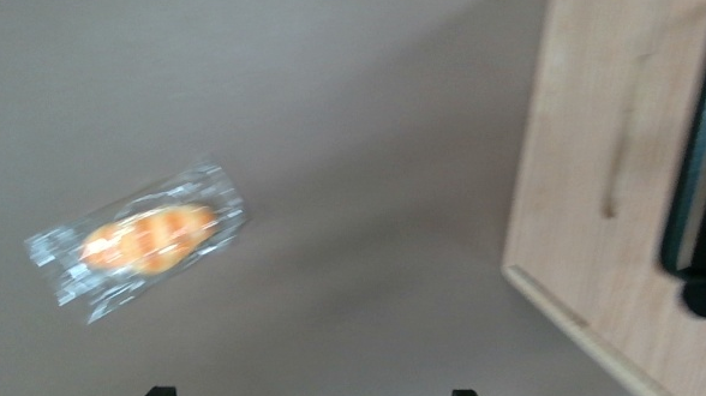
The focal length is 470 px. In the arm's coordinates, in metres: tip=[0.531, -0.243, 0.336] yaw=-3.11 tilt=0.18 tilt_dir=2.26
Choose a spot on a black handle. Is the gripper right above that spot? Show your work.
Black handle: pixel (695, 168)
Spot straight below the gripper: (295, 179)
Gap right in the image ≈ 0.211 m
Gap up in the image ≈ 0.050 m
Image right, in the arm's axes = (cos(yaw), sin(yaw)) = (cos(-3.11), sin(-3.11)) = (-1.000, -0.032)
Image up, in the arm's axes = (-sin(yaw), cos(yaw)) = (0.032, -1.000)
Move = gap right * image right + gap up * image up = 0.211 * (-1.000, -0.032) + 0.050 * (0.032, -1.000) = (-0.209, -0.057) m
Target = tip + move = (0.531, -0.243) + (-0.209, -0.057) = (0.322, -0.300) m
Distance to move = sqrt((-0.209)^2 + (-0.057)^2) = 0.217 m
Lined up (within 0.02 m)? 0.217 >= 0.02, so no
